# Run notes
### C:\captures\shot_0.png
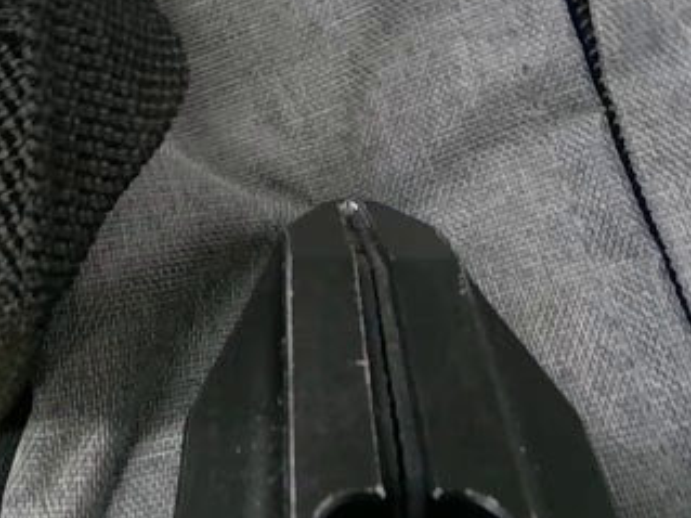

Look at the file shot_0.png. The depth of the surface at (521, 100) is 9.5 cm.
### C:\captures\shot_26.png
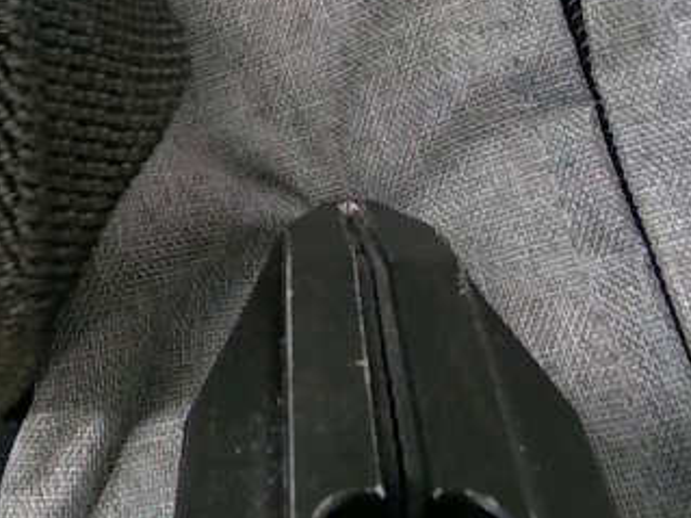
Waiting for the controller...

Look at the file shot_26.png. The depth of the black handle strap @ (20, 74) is 6.6 cm.
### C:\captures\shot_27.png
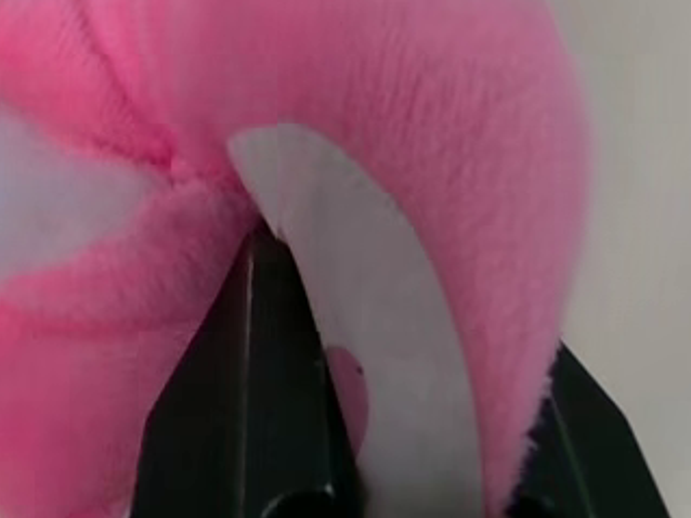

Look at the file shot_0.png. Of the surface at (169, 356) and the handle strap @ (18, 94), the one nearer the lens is the handle strap @ (18, 94).
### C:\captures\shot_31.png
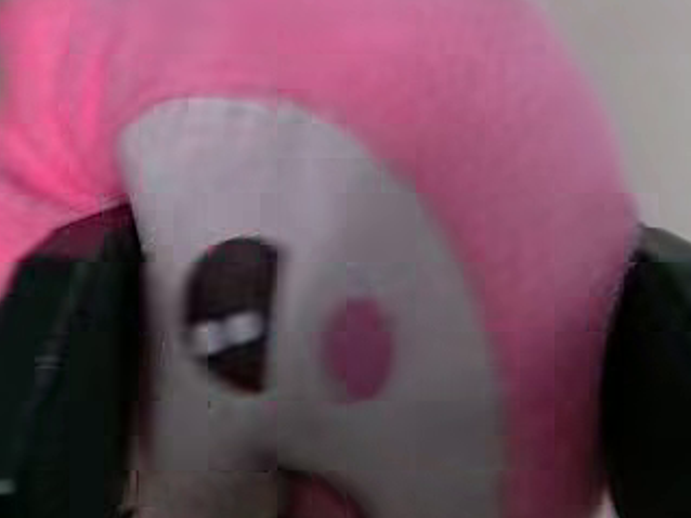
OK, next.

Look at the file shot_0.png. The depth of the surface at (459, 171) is 9.7 cm.
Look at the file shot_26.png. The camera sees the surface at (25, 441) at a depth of 9.0 cm.
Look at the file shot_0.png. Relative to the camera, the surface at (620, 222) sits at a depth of 9.4 cm.
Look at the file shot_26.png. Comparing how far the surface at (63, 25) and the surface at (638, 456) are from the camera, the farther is the surface at (638, 456).
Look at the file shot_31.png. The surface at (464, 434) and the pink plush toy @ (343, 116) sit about 3.0 cm from each other.
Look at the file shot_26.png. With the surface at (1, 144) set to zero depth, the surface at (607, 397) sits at 2.6 cm.
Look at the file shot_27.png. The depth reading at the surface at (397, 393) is 6.2 cm.
